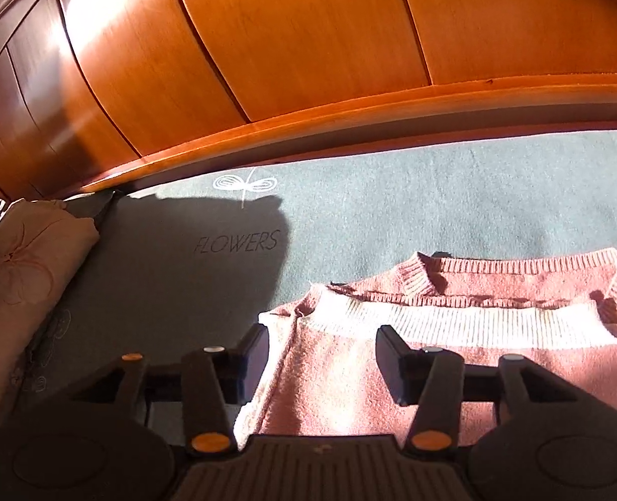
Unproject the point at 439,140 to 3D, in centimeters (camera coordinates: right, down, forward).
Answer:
(16.7, -14.0, 44.6)

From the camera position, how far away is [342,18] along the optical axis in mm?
364

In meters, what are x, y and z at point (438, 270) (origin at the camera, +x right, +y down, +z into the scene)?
(0.120, 0.019, 0.333)

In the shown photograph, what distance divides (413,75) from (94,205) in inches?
26.58

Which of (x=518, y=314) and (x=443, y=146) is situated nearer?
(x=518, y=314)

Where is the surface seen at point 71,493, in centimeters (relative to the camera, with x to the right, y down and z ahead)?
(-3.9, 3.9, 4.2)

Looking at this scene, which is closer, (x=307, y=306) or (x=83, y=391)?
(x=83, y=391)

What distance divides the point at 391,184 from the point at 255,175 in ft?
0.731

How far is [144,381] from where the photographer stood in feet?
0.280

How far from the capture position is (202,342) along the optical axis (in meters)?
0.409

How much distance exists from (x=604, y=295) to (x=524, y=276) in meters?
0.077

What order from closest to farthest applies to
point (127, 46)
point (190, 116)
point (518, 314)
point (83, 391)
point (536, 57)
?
1. point (83, 391)
2. point (518, 314)
3. point (536, 57)
4. point (127, 46)
5. point (190, 116)

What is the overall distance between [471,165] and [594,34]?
0.224 meters

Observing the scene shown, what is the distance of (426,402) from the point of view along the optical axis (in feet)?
0.246

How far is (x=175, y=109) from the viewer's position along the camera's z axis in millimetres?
541

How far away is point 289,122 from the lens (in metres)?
0.482

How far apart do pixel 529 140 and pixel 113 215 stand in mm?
755

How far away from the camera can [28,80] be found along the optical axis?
554 mm

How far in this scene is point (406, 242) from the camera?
375mm

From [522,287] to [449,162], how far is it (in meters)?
0.191

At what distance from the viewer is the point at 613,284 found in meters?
0.240

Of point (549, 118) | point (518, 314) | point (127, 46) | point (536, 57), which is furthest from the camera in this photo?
point (127, 46)
